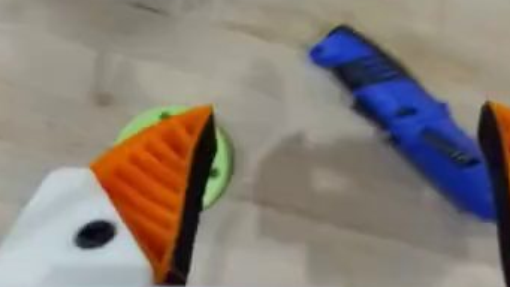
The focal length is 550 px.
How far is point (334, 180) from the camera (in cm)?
45.6
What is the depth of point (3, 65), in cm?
44.4
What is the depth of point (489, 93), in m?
0.480
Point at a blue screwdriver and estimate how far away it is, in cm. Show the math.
Position in the image: (404, 120)
Endpoints: (391, 143), (435, 98)
Apparent size = √((435 − 391)² + (143 − 98)²) = 63 px
True size ≈ 5.0 cm
Depth = focal length × true size ÷ apparent size = 550 × 5.0 ÷ 63 = 43.7 cm
